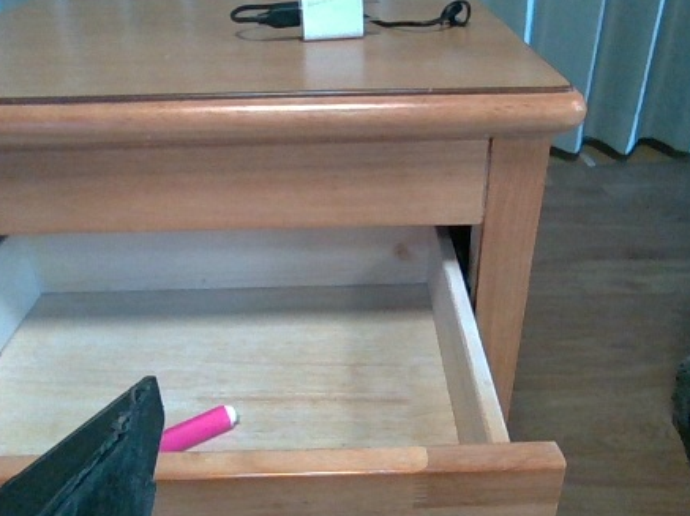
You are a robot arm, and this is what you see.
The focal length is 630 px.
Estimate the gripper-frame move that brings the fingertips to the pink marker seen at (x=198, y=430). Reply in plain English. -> Reaching the pink marker seen at (x=198, y=430) means the fingers travel 0.108 meters left, 0.222 meters down and 0.207 meters forward.
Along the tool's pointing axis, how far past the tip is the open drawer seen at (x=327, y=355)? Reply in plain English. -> Along where the gripper points, the separation between its tips and the open drawer seen at (x=327, y=355) is 0.285 meters.
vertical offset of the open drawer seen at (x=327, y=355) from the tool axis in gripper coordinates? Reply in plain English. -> The TCP, moving up or down in the gripper's frame to center on the open drawer seen at (x=327, y=355), needs to go 0.226 meters down.
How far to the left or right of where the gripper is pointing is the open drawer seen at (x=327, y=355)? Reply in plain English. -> Measured sideways from the fingers, the position of the open drawer seen at (x=327, y=355) is 0.031 meters left.
